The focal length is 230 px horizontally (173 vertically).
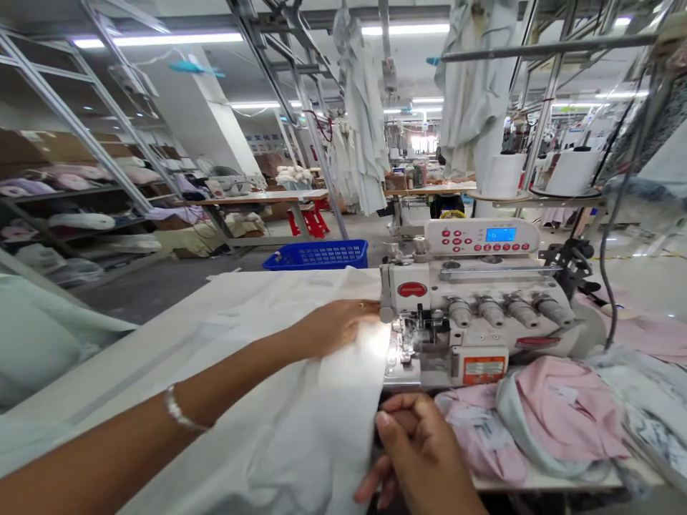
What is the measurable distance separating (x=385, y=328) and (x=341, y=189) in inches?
111.54

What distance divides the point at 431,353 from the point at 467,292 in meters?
0.123

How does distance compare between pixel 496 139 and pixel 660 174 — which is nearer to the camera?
pixel 660 174

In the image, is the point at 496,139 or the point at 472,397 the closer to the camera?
the point at 472,397

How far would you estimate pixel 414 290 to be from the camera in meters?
0.247

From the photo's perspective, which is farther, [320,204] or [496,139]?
[320,204]

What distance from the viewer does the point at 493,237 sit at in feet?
0.868

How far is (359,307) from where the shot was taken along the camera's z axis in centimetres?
32.1

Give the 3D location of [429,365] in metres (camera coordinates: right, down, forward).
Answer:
(0.110, 0.190, 0.281)

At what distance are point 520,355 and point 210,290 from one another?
2.546 ft

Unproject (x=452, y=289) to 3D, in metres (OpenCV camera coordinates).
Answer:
(0.124, 0.050, 0.244)

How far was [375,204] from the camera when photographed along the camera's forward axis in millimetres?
1516

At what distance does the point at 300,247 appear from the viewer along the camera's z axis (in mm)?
2320

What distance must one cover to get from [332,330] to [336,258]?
79.75 inches

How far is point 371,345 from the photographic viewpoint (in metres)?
0.293

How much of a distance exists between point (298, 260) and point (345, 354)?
2111mm

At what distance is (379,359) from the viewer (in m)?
0.272

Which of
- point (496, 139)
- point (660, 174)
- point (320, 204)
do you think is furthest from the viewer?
point (320, 204)

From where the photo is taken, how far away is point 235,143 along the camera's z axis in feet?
14.033

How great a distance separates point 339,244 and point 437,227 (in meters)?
1.899

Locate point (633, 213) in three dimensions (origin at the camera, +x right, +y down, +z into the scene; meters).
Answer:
(0.480, -0.102, 0.259)

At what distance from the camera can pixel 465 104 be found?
70.3 cm

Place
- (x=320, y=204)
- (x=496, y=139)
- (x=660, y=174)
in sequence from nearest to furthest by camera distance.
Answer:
(x=660, y=174) < (x=496, y=139) < (x=320, y=204)
